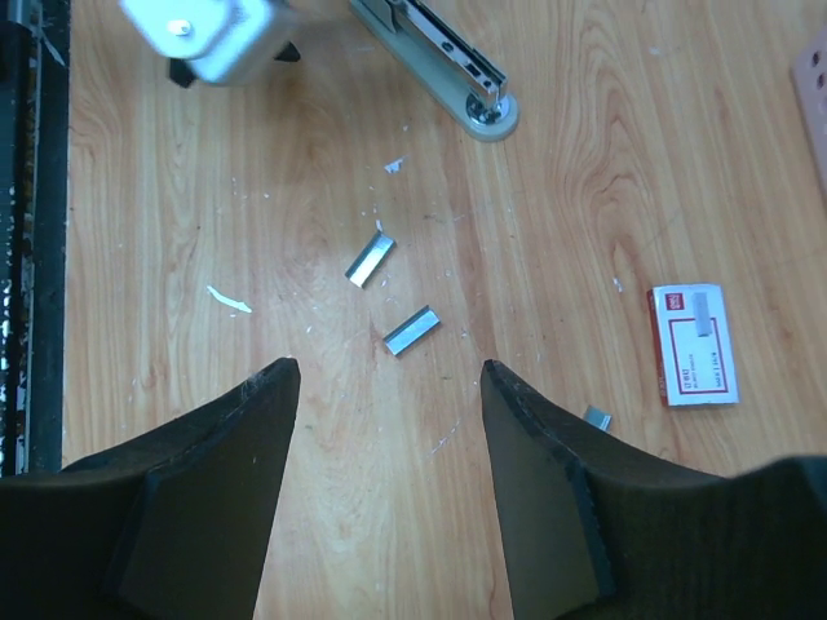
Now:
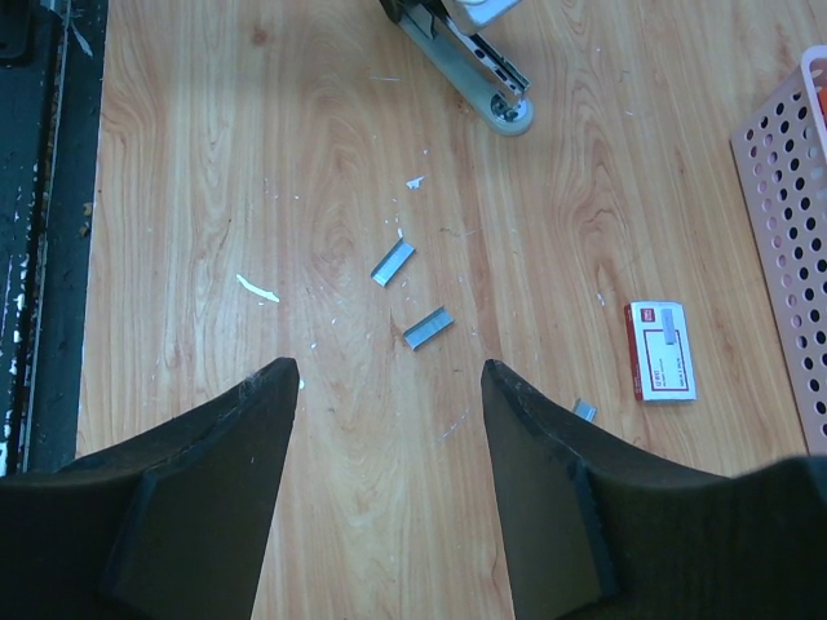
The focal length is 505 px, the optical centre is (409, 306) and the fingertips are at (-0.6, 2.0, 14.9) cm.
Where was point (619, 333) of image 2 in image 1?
[641, 325]
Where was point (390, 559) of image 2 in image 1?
[376, 588]
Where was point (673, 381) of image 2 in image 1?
[708, 381]
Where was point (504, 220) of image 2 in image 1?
[498, 199]
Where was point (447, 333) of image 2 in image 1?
[434, 336]
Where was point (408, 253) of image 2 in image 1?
[388, 248]
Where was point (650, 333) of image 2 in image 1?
[678, 324]
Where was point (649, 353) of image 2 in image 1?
[676, 348]
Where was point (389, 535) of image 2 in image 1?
[374, 561]
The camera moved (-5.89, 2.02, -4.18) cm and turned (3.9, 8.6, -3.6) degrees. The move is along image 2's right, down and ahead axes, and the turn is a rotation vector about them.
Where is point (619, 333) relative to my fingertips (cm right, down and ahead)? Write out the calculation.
Match in image 1: (641, 325)
Lens distortion: small
Corrected for the turn = (641, 325) rotated by (-3.9, -8.6, 3.6) degrees = (553, 369)
Shift in x = 553 − 619 = -66 px
Pixels from centre = 553 − 409 = 144 px
Depth = (focal length × move right − pixels from centre × move ahead) / shift = (505 × (-5.89) − 144 × (-4.18)) / (-66) = (-2974.45 − (-601.92)) / (-66) = -2372.53 / (-66) = 35.9 cm
Right of the camera = (x − centre x) × depth / focal length = (619 − 409) × 35.9 / 505 = 14.9 cm
Down from the camera = (y − centre y) × depth / focal length = (333 − 306) × 35.9 / 505 = 1.9 cm
Offset = (right, down, depth) − fingertips = (14.9, 1.9, 35.9) − (-0.6, 2.0, 14.9) = (15.5, -0.1, 21.0) cm
Would the fingertips close on that exact spot? no
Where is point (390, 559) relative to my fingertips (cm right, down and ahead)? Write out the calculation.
Match in image 1: (376, 588)
Lens distortion: small
Corrected for the turn = (376, 588) rotated by (-3.9, -8.6, 3.6) degrees = (275, 637)
Shift in x = 275 − 390 = -115 px
Pixels from centre = 275 − 409 = -134 px
Depth = (focal length × move right − pixels from centre × move ahead) / shift = (505 × (-5.89) − (-134) × (-4.18)) / (-115) = (-2974.45 − 560.12) / (-115) = -3534.57 / (-115) = 30.7 cm
Right of the camera ≈ -1.2 cm
Down from the camera ≈ 15.6 cm
Offset = (right, down, depth) − fingertips = (-1.2, 15.6, 30.7) − (-0.6, 2.0, 14.9) = (-0.6, 13.6, 15.8) cm
Would the fingertips close on that exact spot? no
